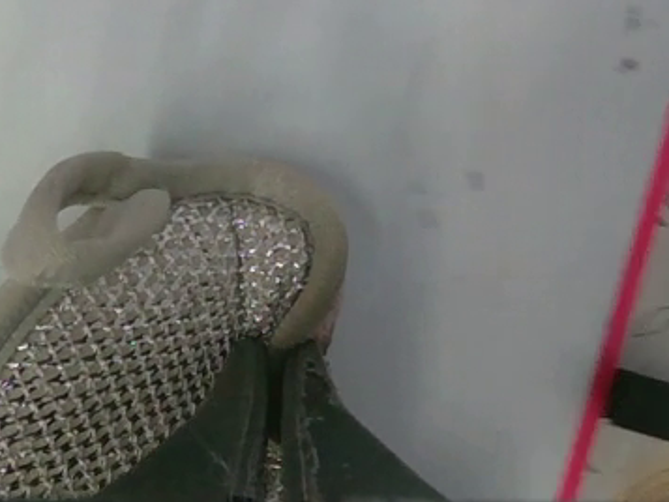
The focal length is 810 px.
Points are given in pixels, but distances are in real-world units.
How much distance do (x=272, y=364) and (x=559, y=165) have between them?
0.327 ft

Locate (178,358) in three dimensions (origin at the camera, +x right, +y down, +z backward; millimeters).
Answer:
(-27, 19, -139)

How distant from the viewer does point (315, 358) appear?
0.447 feet

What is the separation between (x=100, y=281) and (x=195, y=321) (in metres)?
0.017

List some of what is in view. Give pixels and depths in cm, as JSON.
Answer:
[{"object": "small black clip", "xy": [662, 405], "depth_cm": 20.0}]

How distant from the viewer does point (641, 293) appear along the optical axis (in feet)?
0.715

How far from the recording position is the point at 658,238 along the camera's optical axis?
0.218 meters

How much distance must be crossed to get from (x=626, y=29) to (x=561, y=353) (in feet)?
0.264

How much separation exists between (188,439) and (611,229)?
0.467 ft

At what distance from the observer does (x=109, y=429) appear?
139 millimetres

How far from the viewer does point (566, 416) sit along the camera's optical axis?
0.214 metres

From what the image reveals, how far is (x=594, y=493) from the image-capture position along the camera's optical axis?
22.0 cm

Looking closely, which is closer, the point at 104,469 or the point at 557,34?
the point at 104,469

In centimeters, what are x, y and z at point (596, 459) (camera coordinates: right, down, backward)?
(6.9, 5.6, -22.0)

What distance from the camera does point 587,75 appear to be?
197mm

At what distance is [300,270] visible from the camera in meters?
0.139
